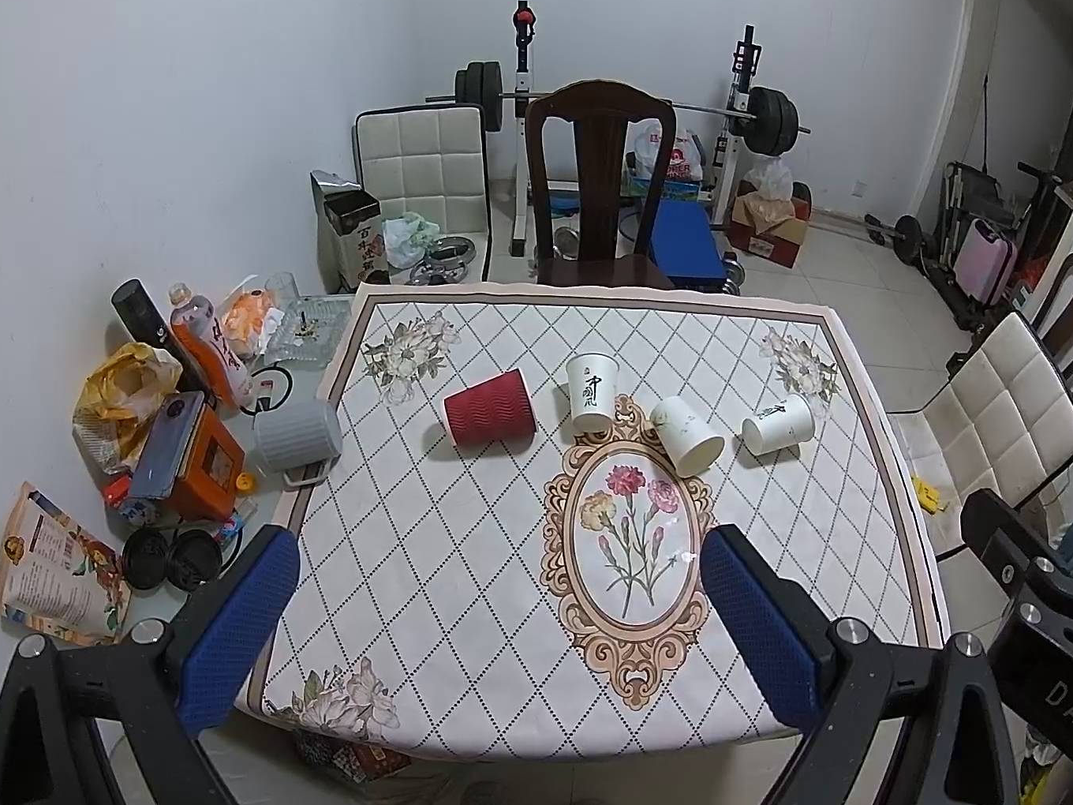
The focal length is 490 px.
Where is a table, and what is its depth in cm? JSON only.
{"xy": [464, 608], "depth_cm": 49.4}
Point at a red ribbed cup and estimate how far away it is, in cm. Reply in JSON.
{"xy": [489, 407], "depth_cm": 58.6}
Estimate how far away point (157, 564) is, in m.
0.506
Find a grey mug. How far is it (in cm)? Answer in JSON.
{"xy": [298, 439], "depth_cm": 56.8}
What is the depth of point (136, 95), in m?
0.479
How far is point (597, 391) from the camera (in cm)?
60.7
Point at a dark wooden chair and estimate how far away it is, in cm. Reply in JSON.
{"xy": [602, 182], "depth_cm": 125.2}
